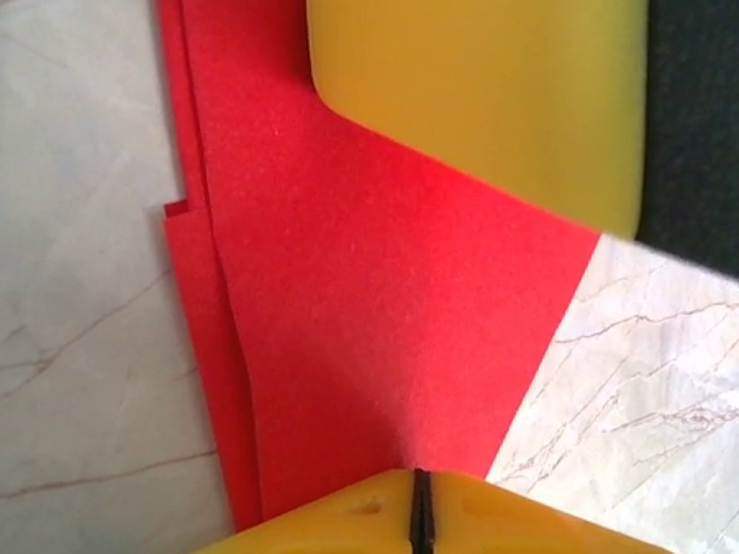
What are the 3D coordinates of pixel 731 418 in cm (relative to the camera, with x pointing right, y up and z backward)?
(10.1, -4.0, -17.2)

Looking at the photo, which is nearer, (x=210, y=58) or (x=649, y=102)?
(x=649, y=102)

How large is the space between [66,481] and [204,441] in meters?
0.01

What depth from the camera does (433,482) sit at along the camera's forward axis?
8.4 cm

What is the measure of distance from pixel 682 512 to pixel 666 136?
15.6 centimetres

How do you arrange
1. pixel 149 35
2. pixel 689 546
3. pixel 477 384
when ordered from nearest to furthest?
1. pixel 149 35
2. pixel 477 384
3. pixel 689 546

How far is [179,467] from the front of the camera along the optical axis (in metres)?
0.07

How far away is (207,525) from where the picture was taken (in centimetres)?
7.5

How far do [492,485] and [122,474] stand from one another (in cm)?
4.5

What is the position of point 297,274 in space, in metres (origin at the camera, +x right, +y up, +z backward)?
(-0.008, 0.000, -0.075)

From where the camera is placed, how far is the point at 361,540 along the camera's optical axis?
0.07 meters

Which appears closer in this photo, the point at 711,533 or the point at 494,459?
the point at 494,459

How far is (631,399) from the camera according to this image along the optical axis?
0.436ft

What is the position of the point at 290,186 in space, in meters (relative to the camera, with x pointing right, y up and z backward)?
(-0.009, 0.010, -0.072)

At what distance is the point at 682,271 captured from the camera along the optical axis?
0.446 feet

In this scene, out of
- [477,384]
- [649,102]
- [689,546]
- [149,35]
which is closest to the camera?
[649,102]

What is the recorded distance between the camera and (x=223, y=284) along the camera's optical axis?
7.0 cm

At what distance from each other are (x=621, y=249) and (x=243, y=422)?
79mm

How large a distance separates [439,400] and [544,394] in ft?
0.09

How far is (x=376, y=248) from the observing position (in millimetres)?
81

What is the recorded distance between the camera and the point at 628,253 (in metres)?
0.12

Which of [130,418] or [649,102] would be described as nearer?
[649,102]

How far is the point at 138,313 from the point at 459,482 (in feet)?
0.15
